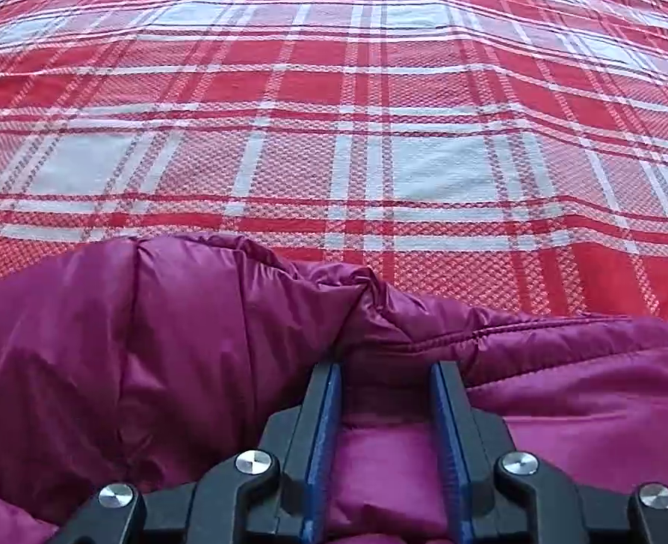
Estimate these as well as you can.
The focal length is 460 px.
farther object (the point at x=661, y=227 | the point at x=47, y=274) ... The point at x=661, y=227.
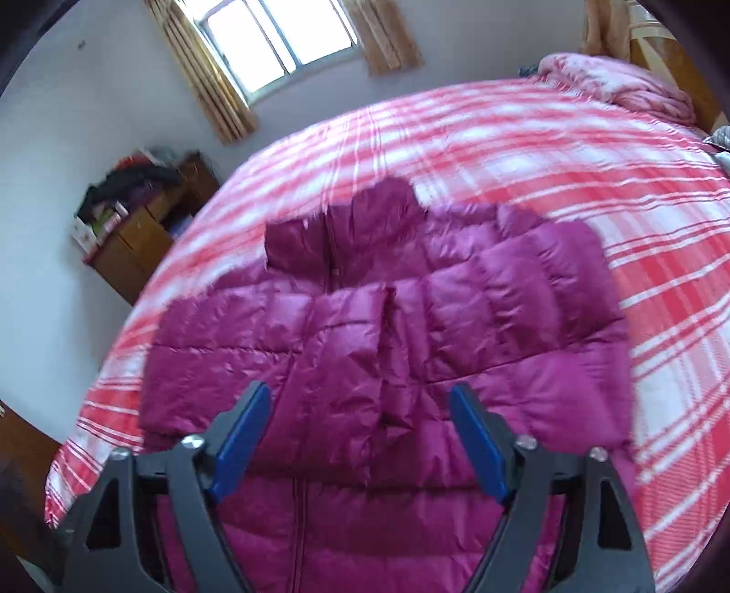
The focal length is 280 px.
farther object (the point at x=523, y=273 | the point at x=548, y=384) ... The point at x=523, y=273.
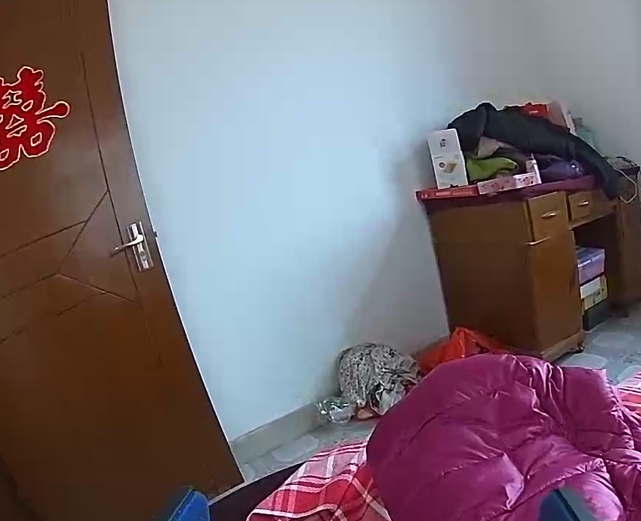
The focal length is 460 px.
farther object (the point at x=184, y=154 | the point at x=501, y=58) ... The point at x=501, y=58.
